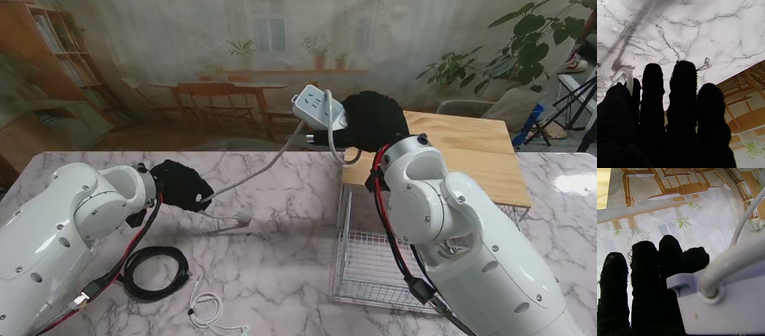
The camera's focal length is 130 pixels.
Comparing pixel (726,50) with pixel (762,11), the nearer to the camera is pixel (762,11).
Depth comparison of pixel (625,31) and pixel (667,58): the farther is pixel (667,58).
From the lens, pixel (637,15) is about 17.1 centimeters away.
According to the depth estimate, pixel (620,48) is 20.0 centimeters from the camera.
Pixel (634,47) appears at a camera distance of 20.7 centimeters.
